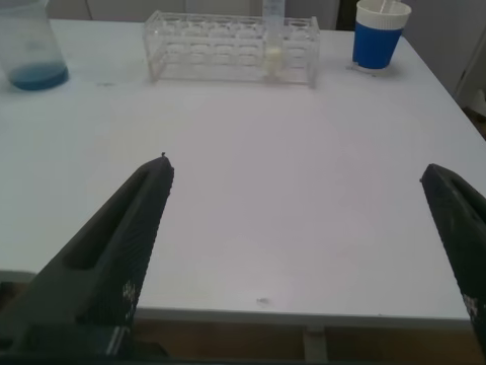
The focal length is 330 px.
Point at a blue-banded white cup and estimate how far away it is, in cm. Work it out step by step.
Location: (381, 21)
Edge pixels: (356, 33), (399, 37)
Size in pixels = sqrt((399 - 356)**2 + (37 - 33)**2) = 43 px
Actual size ~ 6.3 cm
Distance = focal length * actual size / size in pixels = 330 * 6.3 / 43 = 48.3 cm
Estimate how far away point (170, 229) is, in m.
0.284
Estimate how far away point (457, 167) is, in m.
0.356
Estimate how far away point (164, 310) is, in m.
0.236
